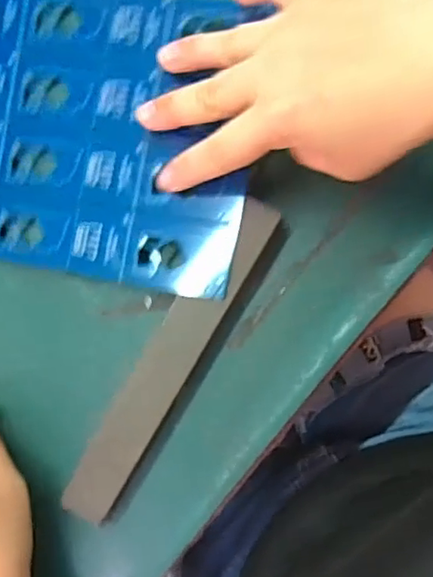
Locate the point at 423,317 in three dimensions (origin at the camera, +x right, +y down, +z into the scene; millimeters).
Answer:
(168, 26, 476)

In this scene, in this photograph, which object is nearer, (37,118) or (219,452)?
(219,452)

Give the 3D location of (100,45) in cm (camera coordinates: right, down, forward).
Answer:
(-6.6, -13.4, 37.6)

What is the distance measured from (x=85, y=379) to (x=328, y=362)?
0.147 metres

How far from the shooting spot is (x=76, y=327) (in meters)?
0.365

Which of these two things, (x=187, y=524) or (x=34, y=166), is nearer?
(x=187, y=524)

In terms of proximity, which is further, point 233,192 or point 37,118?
point 37,118

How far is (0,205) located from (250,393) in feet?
0.616

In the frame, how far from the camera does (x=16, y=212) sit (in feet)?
1.223

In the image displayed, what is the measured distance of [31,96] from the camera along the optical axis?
0.383 meters

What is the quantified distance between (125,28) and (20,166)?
99 mm

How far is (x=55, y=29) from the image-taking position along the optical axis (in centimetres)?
38.6

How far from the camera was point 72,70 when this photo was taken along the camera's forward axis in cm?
37.9

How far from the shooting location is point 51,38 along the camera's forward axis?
1.263ft

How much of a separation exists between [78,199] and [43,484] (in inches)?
6.68

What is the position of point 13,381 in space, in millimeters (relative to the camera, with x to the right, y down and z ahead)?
(-127, 60, 371)

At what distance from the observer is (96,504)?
0.329m

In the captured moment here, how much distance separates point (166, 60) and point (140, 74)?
25mm

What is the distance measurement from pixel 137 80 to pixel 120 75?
11mm

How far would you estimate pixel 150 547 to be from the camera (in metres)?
0.330

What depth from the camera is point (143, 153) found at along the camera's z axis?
357 mm
